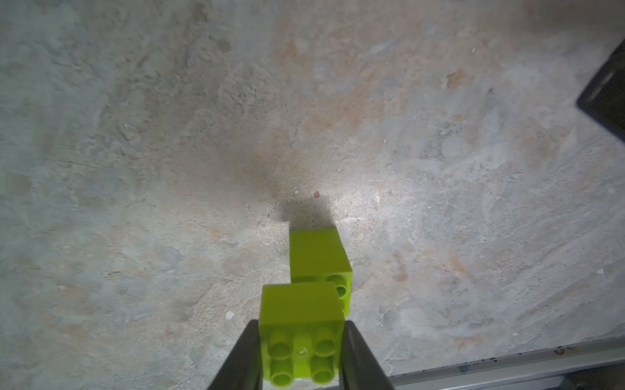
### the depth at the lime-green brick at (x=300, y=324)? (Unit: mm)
approx. 76 millimetres

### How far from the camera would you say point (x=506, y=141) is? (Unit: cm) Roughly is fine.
approx. 12 centimetres

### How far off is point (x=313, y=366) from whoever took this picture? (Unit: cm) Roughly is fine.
approx. 8 centimetres

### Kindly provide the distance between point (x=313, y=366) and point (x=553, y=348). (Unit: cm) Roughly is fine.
approx. 31 centimetres

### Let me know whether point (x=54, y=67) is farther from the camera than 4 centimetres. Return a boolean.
true

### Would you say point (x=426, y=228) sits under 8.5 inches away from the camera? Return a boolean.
true

